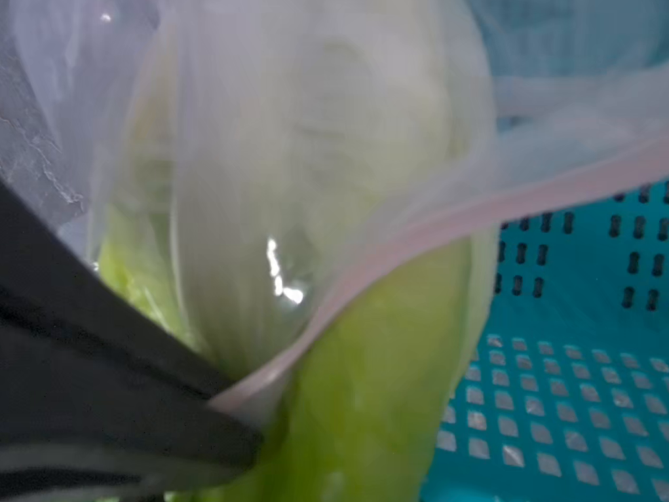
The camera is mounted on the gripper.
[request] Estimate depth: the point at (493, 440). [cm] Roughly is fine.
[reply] 17cm.
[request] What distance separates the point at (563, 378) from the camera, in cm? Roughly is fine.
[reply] 20cm.
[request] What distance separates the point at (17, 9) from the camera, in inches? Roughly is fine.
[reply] 11in.
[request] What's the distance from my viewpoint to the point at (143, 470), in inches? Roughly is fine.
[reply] 2in.
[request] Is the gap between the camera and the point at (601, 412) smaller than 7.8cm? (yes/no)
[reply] No.
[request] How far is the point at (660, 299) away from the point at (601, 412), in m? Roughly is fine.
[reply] 0.07m.
